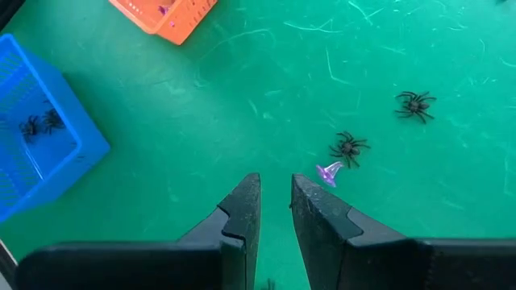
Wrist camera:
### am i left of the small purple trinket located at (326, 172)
Yes

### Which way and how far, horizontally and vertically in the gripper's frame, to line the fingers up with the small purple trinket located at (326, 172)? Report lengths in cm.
5 centimetres right; 5 centimetres down

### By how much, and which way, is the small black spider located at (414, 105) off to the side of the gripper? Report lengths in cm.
13 centimetres right

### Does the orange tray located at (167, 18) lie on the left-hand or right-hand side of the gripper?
Left

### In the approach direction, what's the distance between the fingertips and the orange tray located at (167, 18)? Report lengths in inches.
Roughly 6 inches

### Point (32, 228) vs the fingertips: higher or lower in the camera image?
Lower

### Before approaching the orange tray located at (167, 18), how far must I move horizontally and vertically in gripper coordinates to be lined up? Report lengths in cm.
9 centimetres left; 8 centimetres up

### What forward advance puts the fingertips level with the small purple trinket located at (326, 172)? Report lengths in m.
Roughly 0.12 metres

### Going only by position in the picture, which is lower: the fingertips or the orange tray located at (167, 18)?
The fingertips

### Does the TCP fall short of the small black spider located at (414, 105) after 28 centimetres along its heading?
No

